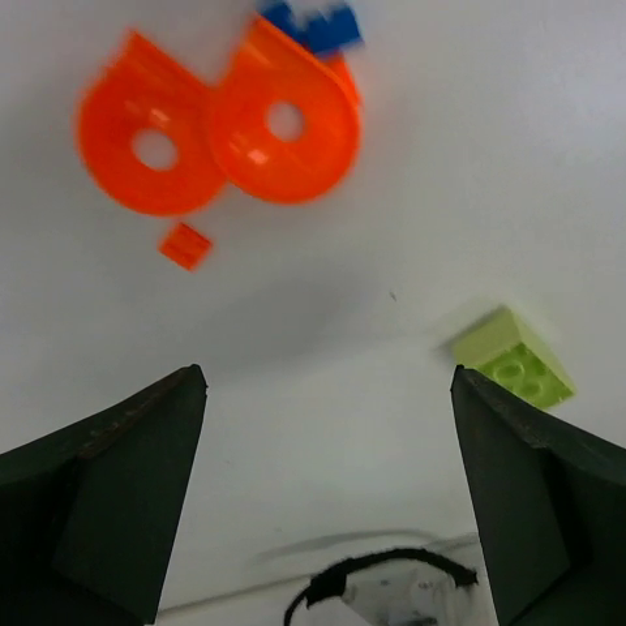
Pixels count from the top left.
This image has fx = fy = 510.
**An arrow drawn on the photo from the lime green brick @ <515, 357> to the tiny orange brick @ <185, 243> points which way horizontally, right or left?**
left

**If the gripper swept sideways toward the lime green brick @ <515, 357>, which of its sides, right or left, would the gripper reach first, as seen from the camera?**
left

**To crop the blue brick @ <312, 25> out of the photo while keeping the lime green brick @ <515, 357>, which edge should you trim from: bottom or top?**
top

**If the blue brick @ <312, 25> started tipping sideways toward the tiny orange brick @ <185, 243>, which side of the blue brick @ <312, 25>, left or right as the camera sees it, would need a brace?**
left

**Would the tiny orange brick @ <185, 243> have a smaller row number than the lime green brick @ <515, 357> in an image array where row 0 is the top?**
yes

